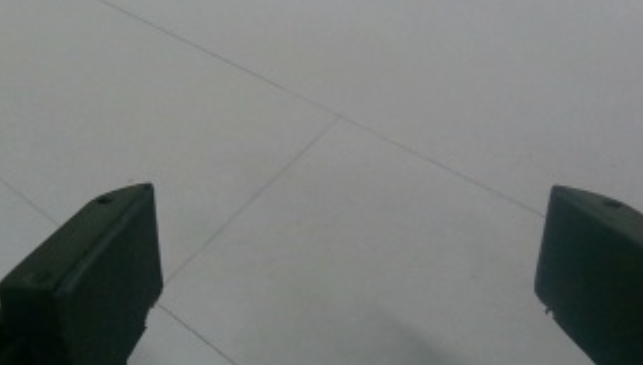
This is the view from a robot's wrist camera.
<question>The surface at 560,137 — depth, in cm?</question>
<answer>18.2 cm.</answer>
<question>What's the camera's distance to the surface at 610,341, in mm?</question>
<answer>79 mm.</answer>
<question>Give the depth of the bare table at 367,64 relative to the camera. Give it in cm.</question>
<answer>20.4 cm.</answer>
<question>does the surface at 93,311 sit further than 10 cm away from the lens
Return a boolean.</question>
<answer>False</answer>
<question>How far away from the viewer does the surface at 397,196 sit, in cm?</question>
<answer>15.8 cm.</answer>
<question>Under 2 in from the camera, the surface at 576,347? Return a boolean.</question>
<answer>False</answer>
